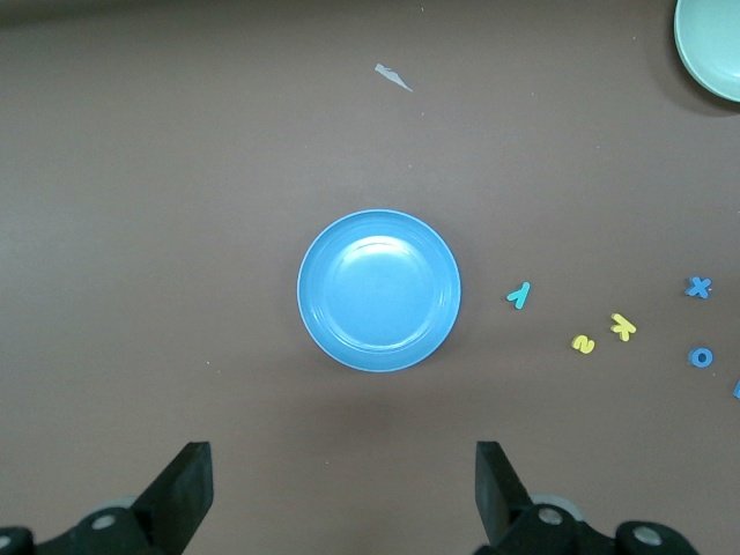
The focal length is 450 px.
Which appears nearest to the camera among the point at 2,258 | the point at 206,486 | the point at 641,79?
the point at 206,486

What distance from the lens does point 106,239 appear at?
1.879 feet

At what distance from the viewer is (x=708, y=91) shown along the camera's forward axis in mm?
539

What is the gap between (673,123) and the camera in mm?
542

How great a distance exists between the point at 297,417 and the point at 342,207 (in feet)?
0.908

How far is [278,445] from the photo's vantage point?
0.584 metres

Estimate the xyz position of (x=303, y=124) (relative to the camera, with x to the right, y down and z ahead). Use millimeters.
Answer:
(-87, -197, 556)

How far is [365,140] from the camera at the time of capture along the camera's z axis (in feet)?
1.821

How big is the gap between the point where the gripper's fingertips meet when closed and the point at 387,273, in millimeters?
400

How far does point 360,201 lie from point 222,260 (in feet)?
0.625

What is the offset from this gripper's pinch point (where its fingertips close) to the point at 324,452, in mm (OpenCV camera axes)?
(-54, 159, 418)

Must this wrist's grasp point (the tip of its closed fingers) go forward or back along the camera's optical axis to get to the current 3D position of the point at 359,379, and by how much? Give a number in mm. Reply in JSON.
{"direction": "forward", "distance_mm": 410}

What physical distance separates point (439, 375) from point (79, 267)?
0.486 metres

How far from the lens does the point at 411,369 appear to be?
57.2 centimetres

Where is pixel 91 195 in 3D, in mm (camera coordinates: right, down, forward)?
(-361, -111, 569)

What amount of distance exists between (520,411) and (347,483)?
244 millimetres

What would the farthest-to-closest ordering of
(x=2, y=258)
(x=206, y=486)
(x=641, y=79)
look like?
1. (x=2, y=258)
2. (x=641, y=79)
3. (x=206, y=486)

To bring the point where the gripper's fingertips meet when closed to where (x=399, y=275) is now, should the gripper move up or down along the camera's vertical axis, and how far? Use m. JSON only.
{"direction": "up", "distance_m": 0.071}

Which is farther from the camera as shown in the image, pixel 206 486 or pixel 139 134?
pixel 139 134

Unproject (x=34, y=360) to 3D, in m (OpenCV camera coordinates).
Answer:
(-0.448, 0.102, 0.586)

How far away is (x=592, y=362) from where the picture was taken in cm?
56.4

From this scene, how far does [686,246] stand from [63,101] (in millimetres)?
804

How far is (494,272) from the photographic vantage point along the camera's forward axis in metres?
0.561

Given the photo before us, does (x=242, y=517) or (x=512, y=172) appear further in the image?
(x=242, y=517)

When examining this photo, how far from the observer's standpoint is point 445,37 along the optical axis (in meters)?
0.544

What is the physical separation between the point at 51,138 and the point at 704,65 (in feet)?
2.641
